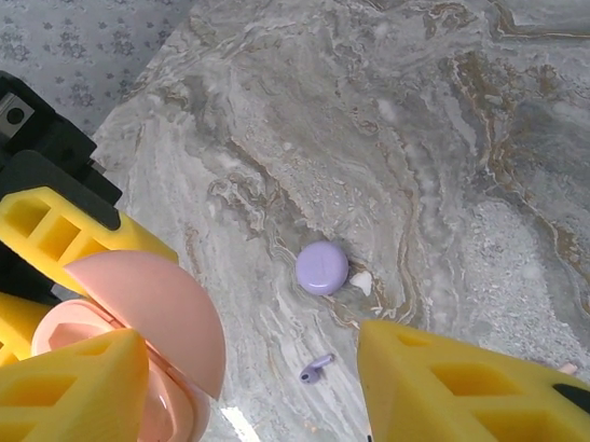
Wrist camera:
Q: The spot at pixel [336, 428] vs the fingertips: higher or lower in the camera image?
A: lower
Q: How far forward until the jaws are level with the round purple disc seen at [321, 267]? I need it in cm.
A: 23.6 centimeters
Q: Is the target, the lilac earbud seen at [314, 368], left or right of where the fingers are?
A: right
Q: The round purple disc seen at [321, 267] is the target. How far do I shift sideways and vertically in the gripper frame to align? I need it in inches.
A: right: 2.5 inches / down: 6.3 inches
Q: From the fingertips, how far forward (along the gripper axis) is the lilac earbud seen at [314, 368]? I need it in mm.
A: 185 millimeters
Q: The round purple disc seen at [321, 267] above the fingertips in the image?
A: yes
